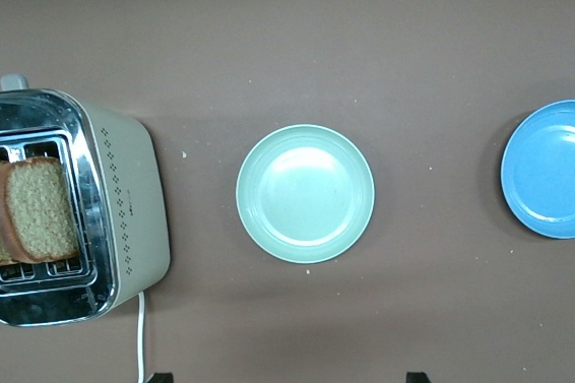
Operator: To grab the toaster, should the gripper move toward the right or left side of the image?
[A] left [B] right
Robot: A
Operator: A person stands in front of the camera, facing it. Which of their hands, right or left, is farther from the toaster?
[A] right [B] left
Robot: B
